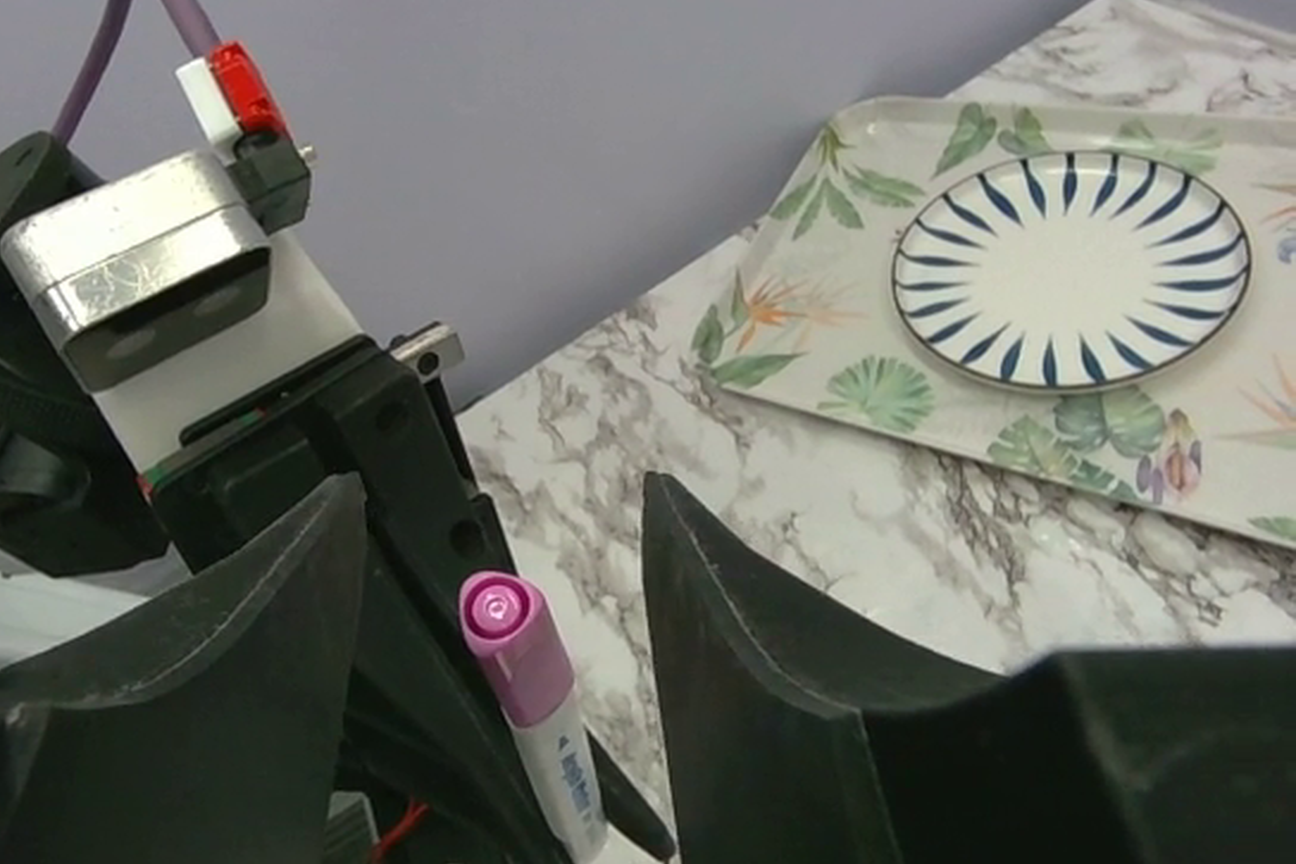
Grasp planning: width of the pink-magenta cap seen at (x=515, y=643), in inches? 0.5 in
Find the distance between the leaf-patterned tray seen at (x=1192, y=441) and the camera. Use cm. 51.6 cm
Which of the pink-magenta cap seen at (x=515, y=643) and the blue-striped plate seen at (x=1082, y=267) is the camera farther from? The blue-striped plate
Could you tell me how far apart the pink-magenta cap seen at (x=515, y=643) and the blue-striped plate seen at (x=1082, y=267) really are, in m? 0.597 m
